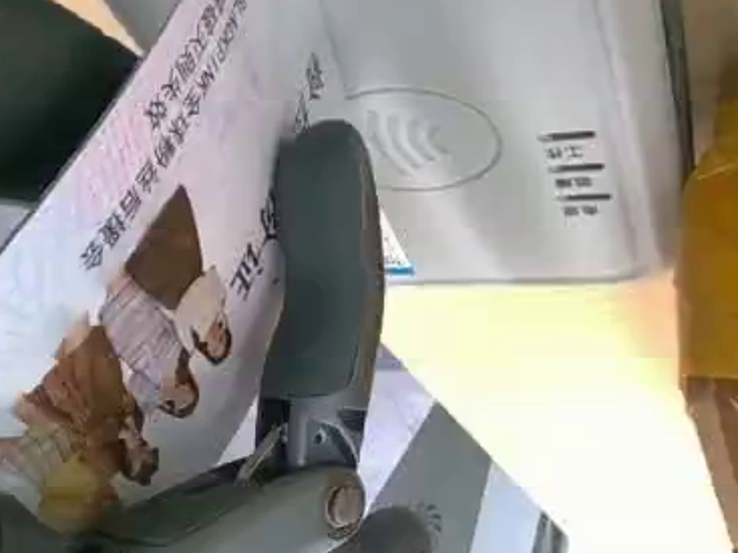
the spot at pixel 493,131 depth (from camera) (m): 0.149
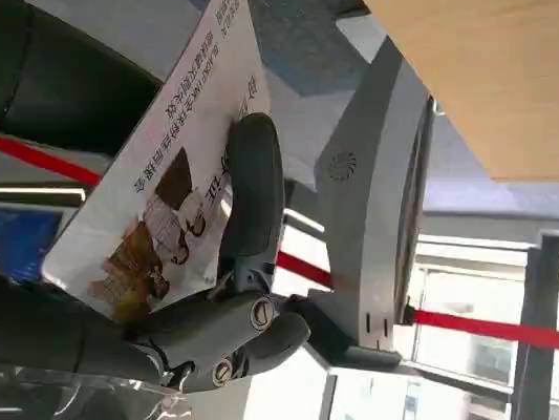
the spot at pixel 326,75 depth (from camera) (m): 1.828
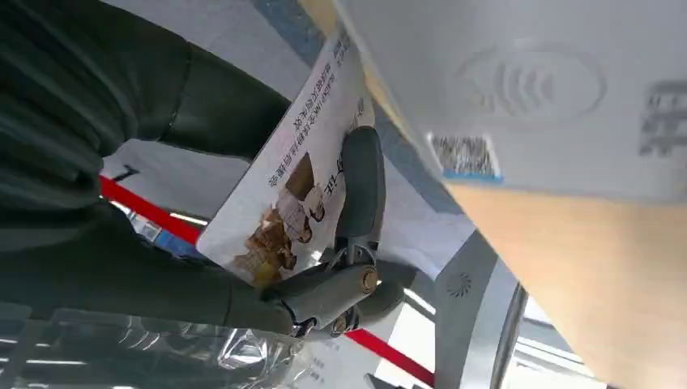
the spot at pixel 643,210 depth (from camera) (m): 0.149
